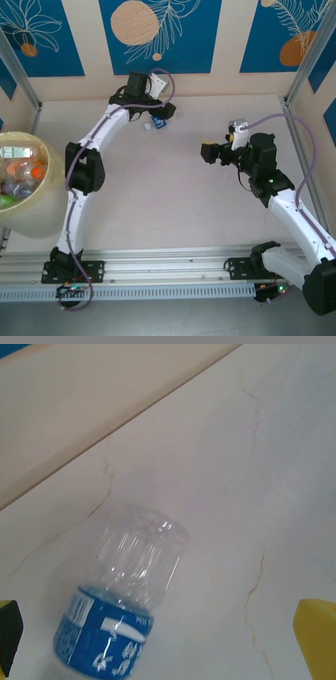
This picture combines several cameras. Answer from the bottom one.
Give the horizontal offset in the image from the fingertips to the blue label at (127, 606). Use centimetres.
Left: 1.9 centimetres

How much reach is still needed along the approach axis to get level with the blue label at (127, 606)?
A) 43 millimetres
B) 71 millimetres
B)

